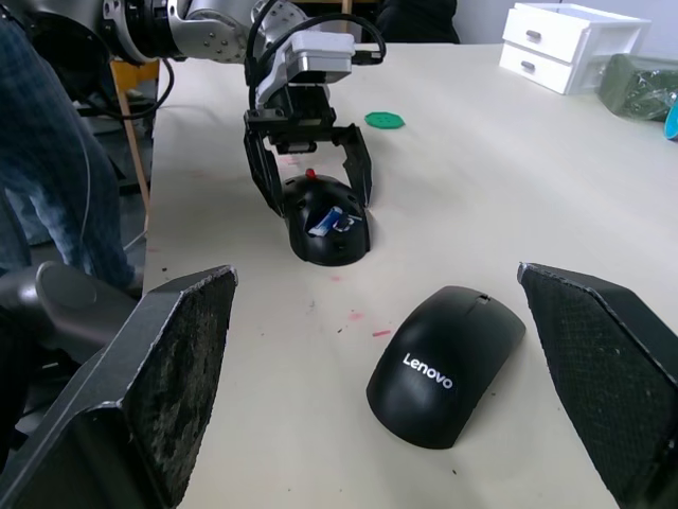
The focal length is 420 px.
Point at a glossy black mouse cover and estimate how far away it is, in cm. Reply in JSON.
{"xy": [443, 357], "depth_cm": 20.4}
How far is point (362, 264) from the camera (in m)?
0.30
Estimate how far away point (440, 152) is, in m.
0.45
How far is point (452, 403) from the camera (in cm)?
19.5
